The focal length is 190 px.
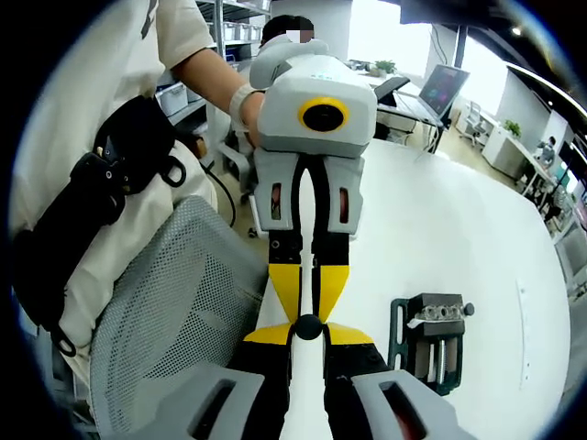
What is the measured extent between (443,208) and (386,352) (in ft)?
1.151

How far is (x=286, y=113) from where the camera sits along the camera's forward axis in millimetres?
94

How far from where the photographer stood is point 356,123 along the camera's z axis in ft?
0.321

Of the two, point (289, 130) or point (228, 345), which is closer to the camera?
point (289, 130)

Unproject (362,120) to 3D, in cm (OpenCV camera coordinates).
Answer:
(3.4, -6.5, 9.5)

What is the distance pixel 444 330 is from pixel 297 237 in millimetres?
233

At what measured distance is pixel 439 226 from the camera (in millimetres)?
340

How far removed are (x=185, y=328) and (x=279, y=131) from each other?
9.22 inches

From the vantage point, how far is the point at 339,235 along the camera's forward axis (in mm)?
132

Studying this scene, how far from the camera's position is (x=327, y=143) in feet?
0.379

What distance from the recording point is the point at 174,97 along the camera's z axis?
3.130 ft

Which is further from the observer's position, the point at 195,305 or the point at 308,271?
the point at 308,271

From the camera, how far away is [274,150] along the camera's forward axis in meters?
0.131

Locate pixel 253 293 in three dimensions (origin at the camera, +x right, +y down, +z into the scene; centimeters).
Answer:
(-7.6, 9.4, 28.2)

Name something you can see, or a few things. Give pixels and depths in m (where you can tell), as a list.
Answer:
- mesh chair [175,303]
- stopper [309,326]: 0.118 m

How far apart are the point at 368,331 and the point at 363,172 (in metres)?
0.348

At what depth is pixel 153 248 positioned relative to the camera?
15.2 centimetres

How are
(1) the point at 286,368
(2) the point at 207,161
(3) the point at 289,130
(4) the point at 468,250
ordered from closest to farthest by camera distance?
(1) the point at 286,368 → (3) the point at 289,130 → (4) the point at 468,250 → (2) the point at 207,161
